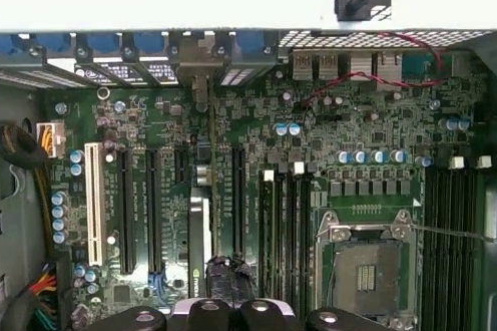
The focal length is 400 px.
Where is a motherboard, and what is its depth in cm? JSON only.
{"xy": [167, 182], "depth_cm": 28.6}
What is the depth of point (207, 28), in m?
0.13
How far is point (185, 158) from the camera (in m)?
0.28
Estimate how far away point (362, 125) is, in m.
0.29
